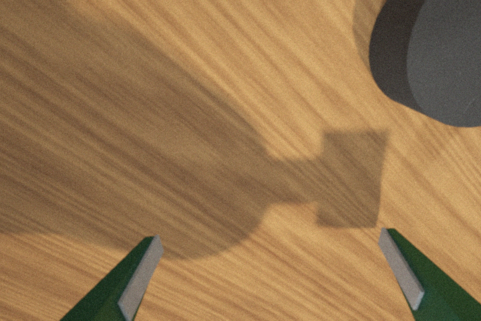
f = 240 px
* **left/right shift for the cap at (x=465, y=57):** Right by 54 millimeters
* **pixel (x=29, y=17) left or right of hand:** Left
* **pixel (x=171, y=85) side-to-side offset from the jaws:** Left by 40 millimeters
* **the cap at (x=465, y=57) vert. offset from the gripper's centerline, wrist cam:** Up by 84 millimeters
